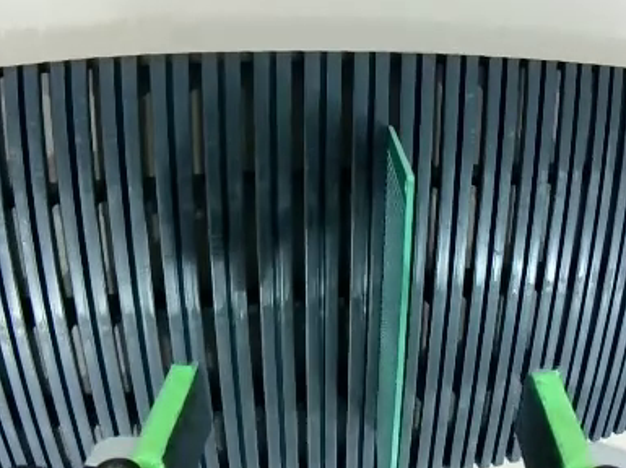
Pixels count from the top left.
What's the depth to pixel 527,59?
(A) 9.9cm (B) 19.1cm
B
What's the depth to the long black slotted rack at 78,236?
(A) 8.4cm (B) 18.2cm (C) 39.7cm (D) 86.5cm
B
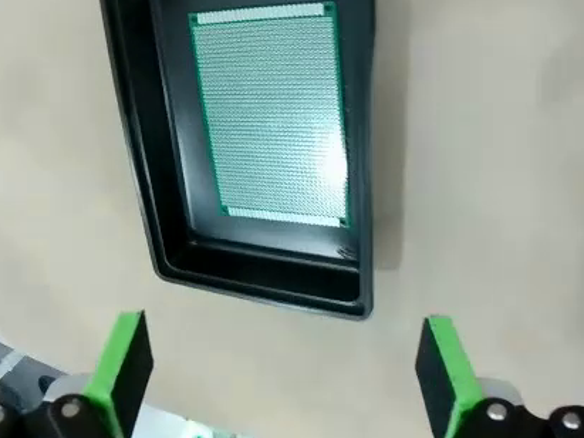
What's the depth to pixel 564,0?
(A) 36.5cm (B) 18.3cm (C) 72.7cm
B
What's the depth to pixel 407,148?
(A) 10.9cm (B) 24.5cm (C) 16.3cm (D) 7.2cm
B
